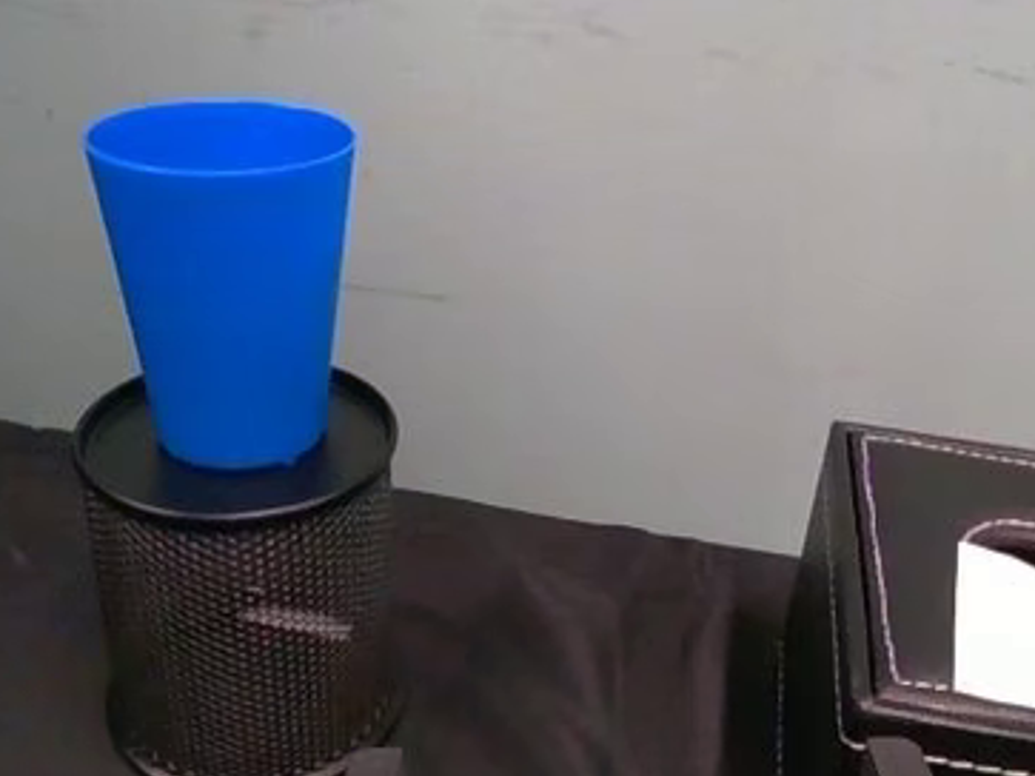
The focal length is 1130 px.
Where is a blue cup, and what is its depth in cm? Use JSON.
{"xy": [223, 192], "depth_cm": 24.2}
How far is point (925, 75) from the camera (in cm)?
64.2
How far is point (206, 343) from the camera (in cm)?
26.4
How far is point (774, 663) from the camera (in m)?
0.387
